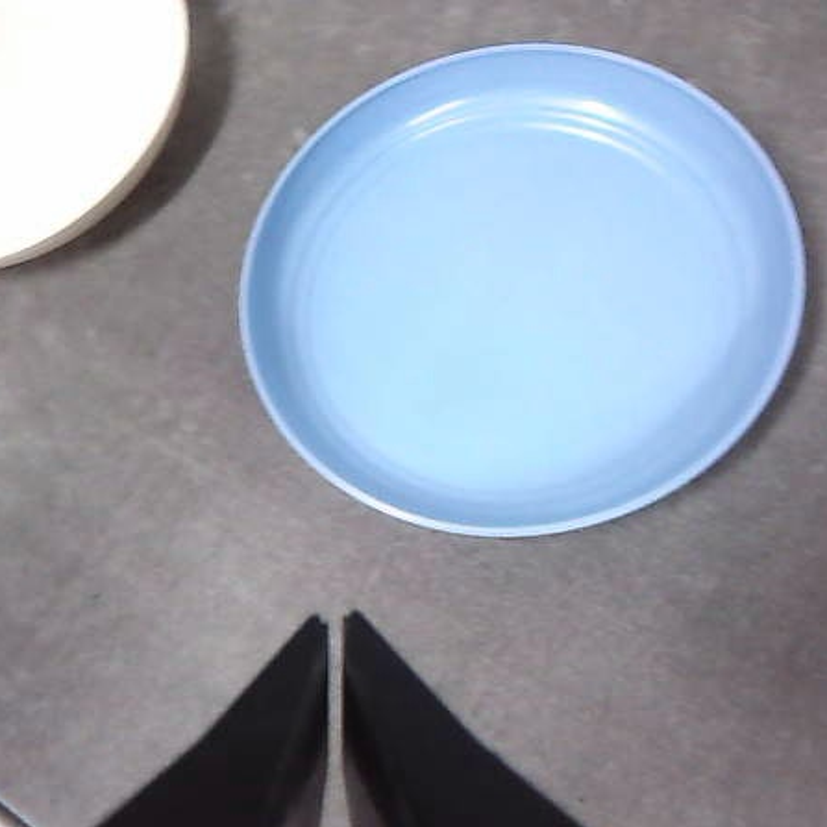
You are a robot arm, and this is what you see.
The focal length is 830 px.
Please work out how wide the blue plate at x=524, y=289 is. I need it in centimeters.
20.0 centimetres

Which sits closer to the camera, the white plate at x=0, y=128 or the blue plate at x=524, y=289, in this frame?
The blue plate

